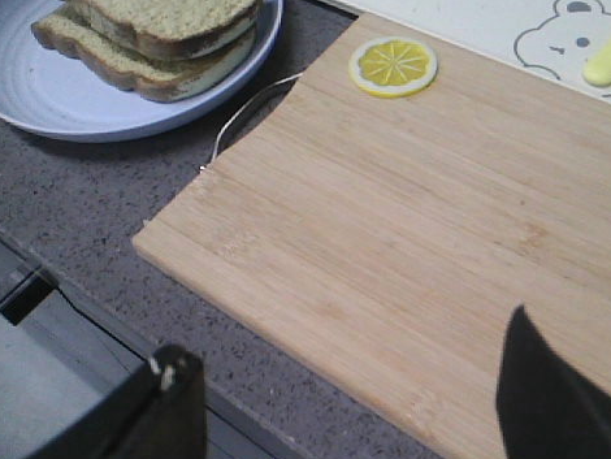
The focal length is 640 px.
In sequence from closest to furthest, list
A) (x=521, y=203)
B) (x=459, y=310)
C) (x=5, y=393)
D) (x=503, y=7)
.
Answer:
(x=459, y=310), (x=521, y=203), (x=503, y=7), (x=5, y=393)

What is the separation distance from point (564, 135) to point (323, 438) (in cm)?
22.4

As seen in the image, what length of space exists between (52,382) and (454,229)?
0.992 meters

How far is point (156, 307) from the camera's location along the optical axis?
0.358 meters

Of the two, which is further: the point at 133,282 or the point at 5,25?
the point at 5,25

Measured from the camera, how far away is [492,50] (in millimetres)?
443

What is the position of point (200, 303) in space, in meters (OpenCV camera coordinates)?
(-0.057, 0.041, 0.357)

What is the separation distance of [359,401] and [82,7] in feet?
1.023

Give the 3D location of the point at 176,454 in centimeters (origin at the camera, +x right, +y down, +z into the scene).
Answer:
(-2.0, 3.5, 10.2)

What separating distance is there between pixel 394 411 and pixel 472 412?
0.116 feet

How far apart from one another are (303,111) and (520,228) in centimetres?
15.5

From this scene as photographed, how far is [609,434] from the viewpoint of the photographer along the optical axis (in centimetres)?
7.8

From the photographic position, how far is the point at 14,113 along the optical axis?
437mm

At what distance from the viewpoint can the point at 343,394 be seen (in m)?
0.319

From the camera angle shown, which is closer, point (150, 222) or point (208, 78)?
point (150, 222)

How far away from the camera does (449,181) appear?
1.202ft

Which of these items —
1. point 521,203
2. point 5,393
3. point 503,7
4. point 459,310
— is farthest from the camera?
point 5,393

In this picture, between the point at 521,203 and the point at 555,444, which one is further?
the point at 521,203

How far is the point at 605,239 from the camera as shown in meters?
0.334

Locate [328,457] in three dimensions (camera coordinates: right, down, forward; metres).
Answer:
(0.011, 0.106, 0.303)

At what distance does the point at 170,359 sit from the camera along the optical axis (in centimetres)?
10.6

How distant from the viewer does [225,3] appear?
1.405ft

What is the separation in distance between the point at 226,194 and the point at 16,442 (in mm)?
916
